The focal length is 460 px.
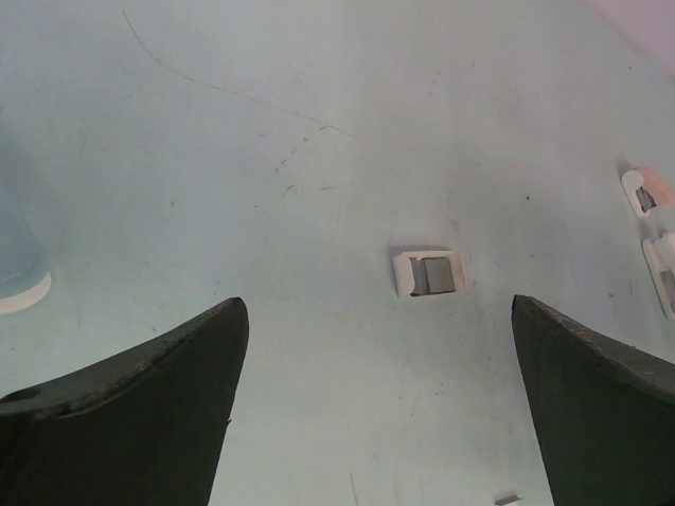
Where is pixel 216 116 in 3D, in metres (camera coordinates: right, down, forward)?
(-0.076, -0.087, 0.299)

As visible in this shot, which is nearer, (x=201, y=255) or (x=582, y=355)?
(x=582, y=355)

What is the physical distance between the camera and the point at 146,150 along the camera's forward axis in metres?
0.272

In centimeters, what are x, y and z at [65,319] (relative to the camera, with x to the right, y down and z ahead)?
(-13.0, 3.2, 23.2)

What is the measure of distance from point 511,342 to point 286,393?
208 mm

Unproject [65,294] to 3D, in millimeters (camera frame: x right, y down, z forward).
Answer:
(-132, 20, 235)

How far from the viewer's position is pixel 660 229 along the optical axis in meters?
0.579

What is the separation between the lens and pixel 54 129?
252 millimetres

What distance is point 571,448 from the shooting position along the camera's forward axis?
0.324 ft

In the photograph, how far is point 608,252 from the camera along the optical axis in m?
0.498

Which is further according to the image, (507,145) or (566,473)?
(507,145)

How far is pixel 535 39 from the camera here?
20.95 inches

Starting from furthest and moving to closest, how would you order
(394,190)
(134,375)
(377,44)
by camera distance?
1. (377,44)
2. (394,190)
3. (134,375)

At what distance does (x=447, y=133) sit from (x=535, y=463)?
0.294 m

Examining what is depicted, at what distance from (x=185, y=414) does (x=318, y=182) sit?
0.769ft

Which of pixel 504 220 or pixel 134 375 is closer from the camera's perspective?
pixel 134 375

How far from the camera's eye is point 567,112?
52.6 cm

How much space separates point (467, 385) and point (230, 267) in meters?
0.201

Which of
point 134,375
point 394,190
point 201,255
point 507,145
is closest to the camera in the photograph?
point 134,375

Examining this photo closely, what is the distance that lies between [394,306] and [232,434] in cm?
13.8

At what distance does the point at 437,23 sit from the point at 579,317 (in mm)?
326

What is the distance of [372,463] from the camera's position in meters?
0.291

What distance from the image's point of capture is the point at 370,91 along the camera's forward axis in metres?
0.371
